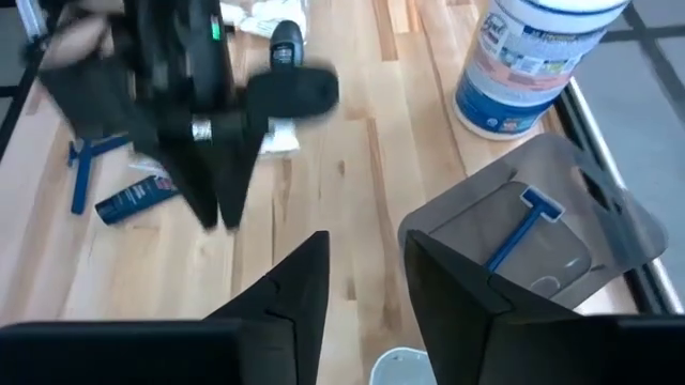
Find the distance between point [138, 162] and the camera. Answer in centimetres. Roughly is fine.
44
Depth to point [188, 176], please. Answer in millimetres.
249
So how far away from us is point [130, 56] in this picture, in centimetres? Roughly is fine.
17
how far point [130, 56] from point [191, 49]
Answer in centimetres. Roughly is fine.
5
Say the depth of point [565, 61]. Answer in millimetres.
308
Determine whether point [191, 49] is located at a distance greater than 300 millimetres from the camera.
no
